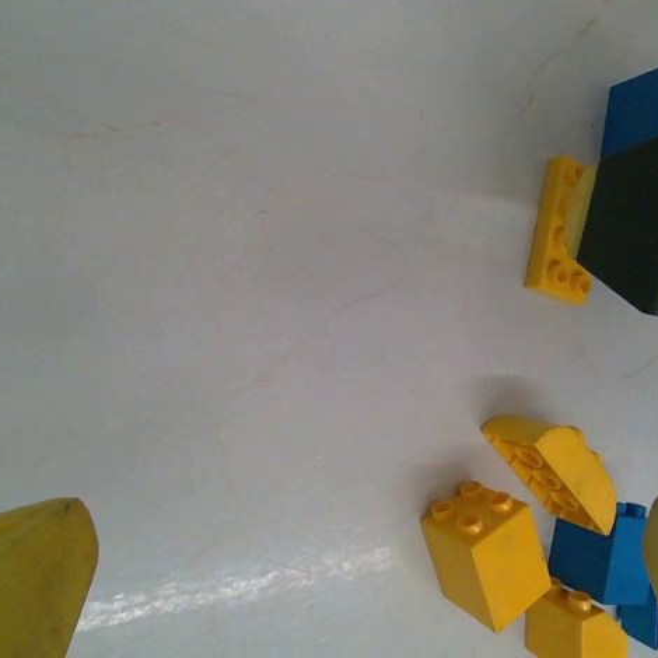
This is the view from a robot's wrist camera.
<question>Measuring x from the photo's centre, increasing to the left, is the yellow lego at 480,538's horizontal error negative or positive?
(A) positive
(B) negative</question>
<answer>B</answer>
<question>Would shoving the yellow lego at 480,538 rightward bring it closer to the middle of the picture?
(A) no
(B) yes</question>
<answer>A</answer>
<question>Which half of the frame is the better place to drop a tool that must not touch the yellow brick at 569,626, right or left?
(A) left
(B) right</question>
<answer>A</answer>
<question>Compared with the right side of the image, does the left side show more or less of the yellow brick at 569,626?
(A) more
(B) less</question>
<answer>B</answer>
